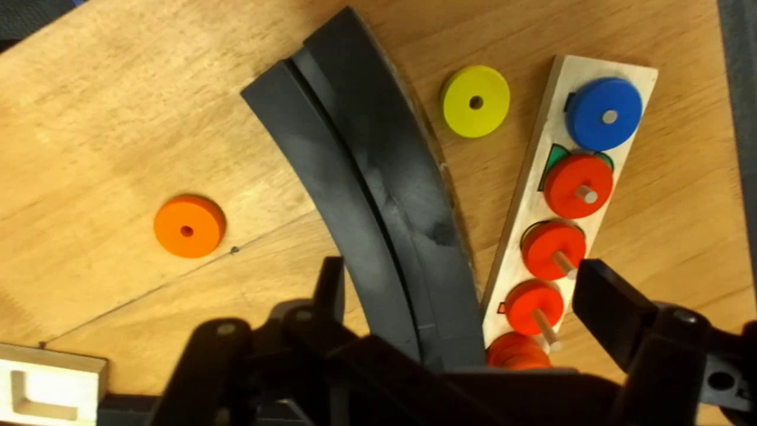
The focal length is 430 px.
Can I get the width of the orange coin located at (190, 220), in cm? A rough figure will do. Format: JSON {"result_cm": 4}
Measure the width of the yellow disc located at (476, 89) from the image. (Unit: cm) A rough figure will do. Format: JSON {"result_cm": 4}
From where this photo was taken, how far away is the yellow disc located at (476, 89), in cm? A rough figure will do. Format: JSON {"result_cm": 23}
